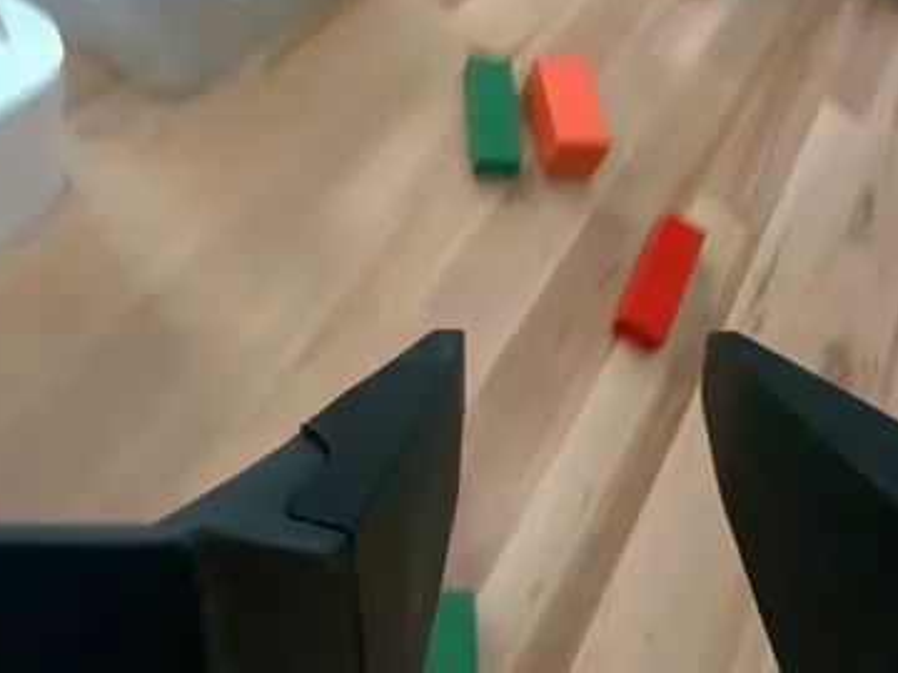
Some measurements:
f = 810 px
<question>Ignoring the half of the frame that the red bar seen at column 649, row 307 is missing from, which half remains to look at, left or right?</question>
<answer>right</answer>
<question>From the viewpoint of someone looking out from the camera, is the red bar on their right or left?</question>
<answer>right</answer>
